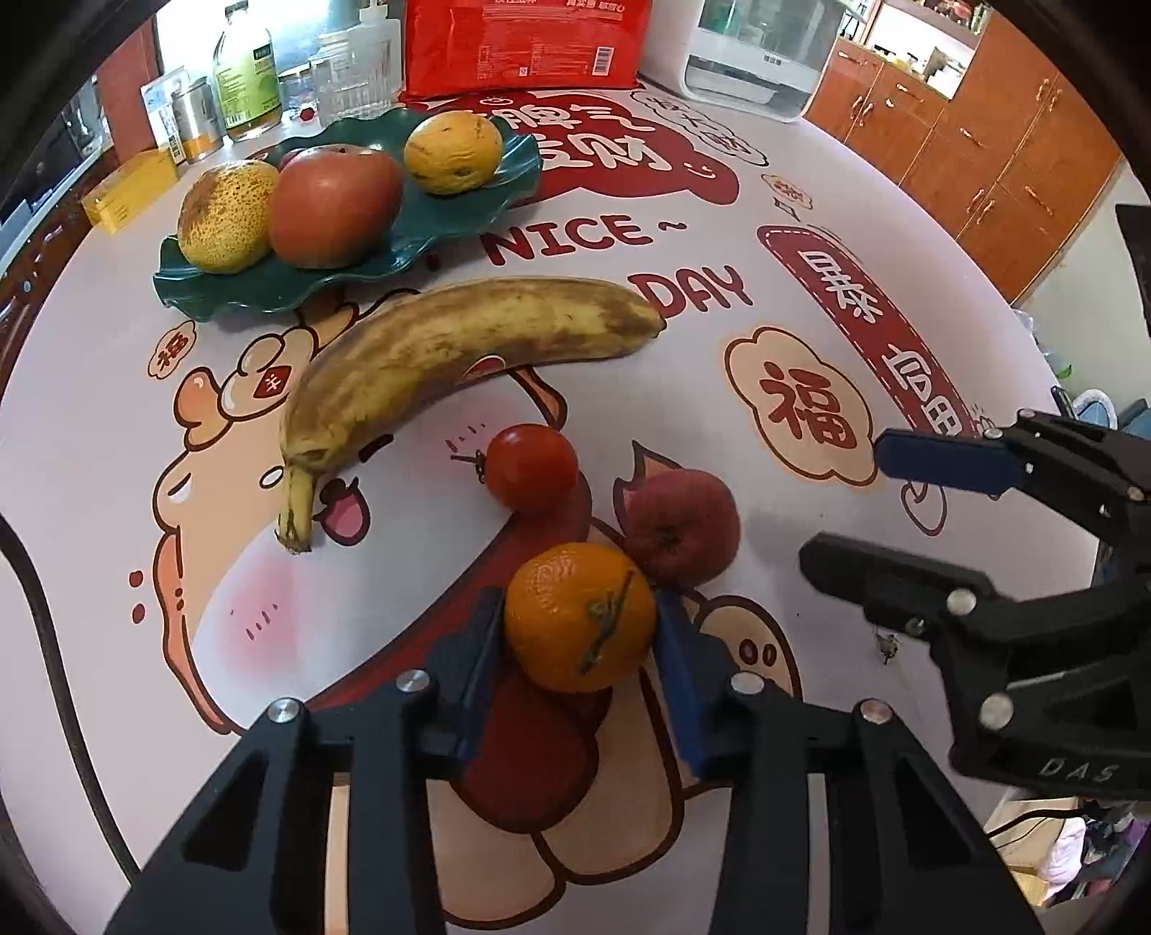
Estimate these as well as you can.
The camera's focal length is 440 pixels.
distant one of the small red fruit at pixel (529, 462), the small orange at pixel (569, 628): small red fruit
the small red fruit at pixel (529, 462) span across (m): 0.027
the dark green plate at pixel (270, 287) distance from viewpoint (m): 0.156
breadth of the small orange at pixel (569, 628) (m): 0.037
